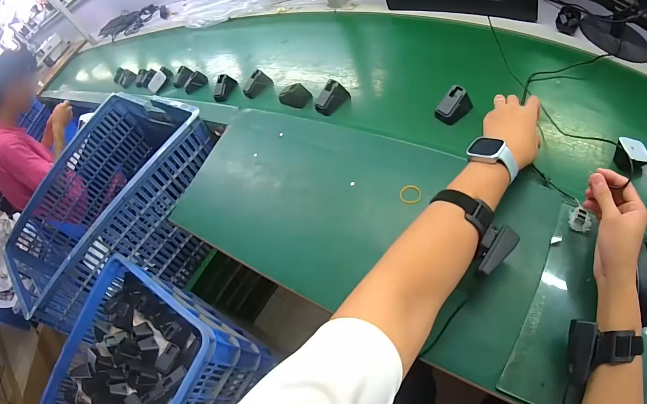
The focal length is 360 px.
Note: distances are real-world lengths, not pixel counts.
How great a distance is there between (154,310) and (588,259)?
2.649 ft

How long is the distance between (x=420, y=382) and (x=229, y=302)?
0.751 meters

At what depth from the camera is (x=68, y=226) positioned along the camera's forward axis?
3.455ft

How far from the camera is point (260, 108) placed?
0.768 metres

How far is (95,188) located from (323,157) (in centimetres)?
91.5

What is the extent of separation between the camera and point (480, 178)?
1.272ft

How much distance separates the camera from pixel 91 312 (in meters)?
0.712

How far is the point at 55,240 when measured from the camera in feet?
3.317

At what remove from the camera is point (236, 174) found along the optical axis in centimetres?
68.3

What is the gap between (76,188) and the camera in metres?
1.012

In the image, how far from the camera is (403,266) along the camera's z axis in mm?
321

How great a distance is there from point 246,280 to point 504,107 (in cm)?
99.4

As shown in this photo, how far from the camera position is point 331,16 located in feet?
3.120

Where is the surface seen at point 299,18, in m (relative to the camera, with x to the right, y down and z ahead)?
(-0.069, -0.592, 1.037)

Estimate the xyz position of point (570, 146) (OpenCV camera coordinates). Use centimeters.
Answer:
(40.1, -10.1, 47.3)

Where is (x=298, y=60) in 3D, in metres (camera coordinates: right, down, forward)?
(-0.058, -0.352, 0.831)

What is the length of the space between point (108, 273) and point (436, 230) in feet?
2.495
